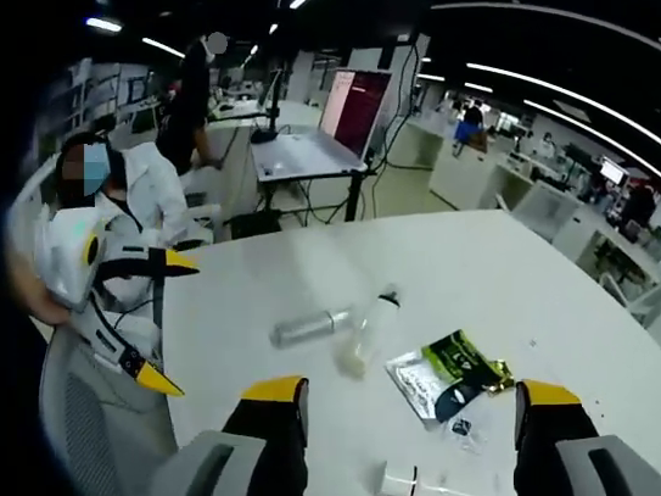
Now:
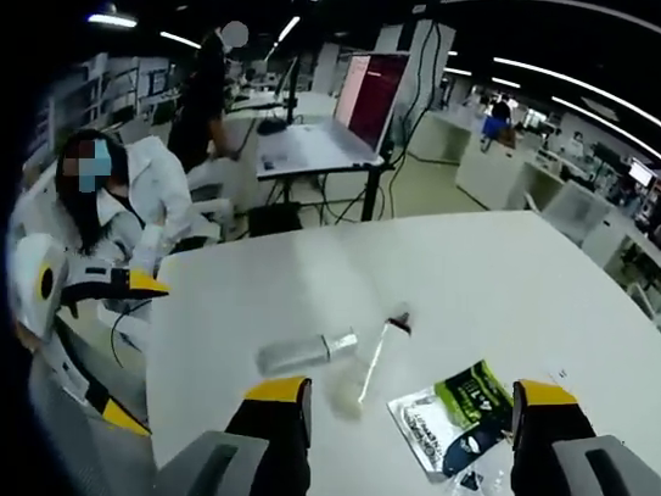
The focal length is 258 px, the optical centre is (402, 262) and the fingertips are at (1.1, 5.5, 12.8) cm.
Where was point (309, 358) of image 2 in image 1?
[317, 329]
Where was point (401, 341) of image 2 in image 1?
[391, 313]
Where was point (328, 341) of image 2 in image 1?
[332, 315]
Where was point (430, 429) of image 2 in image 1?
[421, 383]
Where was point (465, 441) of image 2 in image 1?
[452, 393]
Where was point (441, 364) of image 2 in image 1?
[426, 331]
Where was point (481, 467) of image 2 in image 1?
[468, 415]
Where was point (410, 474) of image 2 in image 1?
[409, 421]
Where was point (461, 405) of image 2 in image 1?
[446, 364]
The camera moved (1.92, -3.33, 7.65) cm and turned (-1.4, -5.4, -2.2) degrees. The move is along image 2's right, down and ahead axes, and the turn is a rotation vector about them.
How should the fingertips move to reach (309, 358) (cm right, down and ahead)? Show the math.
Match in image 1: (317, 329)
Lens distortion: too large to triangulate
Estimated depth ≈ 27.5 cm
Right of the camera ≈ -11.0 cm
Down from the camera ≈ 11.4 cm
Offset = (right, down, depth) - fingertips = (-11.0, 11.4, 27.5) - (1.1, 5.5, 12.8) = (-12.1, 5.9, 14.7) cm
If I closed now, would that point be between the fingertips? no
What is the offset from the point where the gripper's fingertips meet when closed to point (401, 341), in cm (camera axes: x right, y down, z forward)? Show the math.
Match in image 1: (391, 313)
Lens distortion: small
Corrected for the turn = (391, 313) rotated by (1.4, 5.4, 2.2) degrees = (414, 306)
Disparity in y = 306 - 341 = -35 px
Pixels from centre = 306 - 262 = 44 px
Depth = (focal length · move down - pixels from centre · move ahead) / disparity = (258 · (-3.33) - 44 · 7.65) / (-35) = (-859.14 - 336.6) / (-35) = -1195.74 / (-35) = 34.2 cm
Right of the camera ≈ -0.3 cm
Down from the camera ≈ 10.9 cm
Offset = (right, down, depth) - fingertips = (-0.3, 10.9, 34.2) - (1.1, 5.5, 12.8) = (-1.4, 5.4, 21.4) cm
If I closed now, would that point be between the fingertips? no
